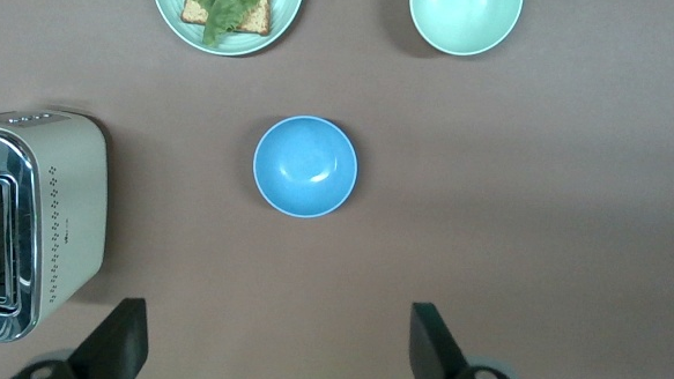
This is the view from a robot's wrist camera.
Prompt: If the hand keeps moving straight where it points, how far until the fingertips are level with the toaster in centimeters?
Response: 31.6

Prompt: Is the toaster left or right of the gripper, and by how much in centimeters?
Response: left by 30.1

